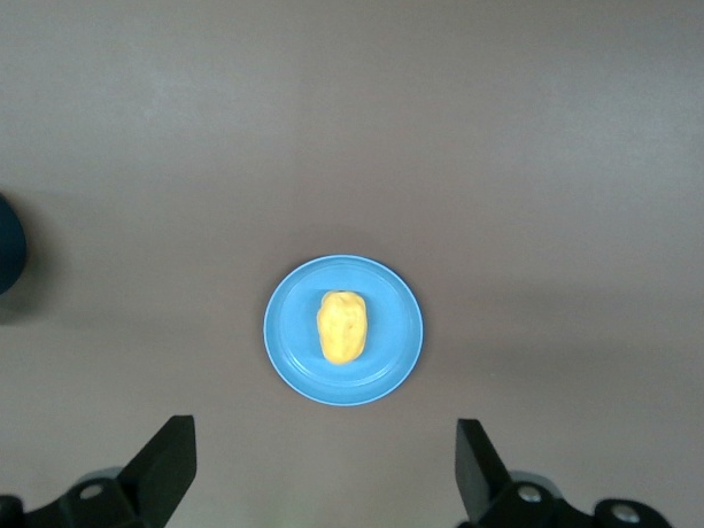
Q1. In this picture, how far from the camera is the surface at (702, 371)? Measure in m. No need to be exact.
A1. about 0.56 metres

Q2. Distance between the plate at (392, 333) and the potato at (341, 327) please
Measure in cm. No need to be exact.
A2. about 8 centimetres

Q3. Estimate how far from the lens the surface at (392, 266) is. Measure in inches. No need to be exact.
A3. about 22 inches

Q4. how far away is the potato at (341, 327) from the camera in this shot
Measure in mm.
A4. about 517 millimetres

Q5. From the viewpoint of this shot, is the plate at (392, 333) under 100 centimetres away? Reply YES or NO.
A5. YES

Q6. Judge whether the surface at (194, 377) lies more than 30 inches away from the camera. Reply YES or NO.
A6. NO

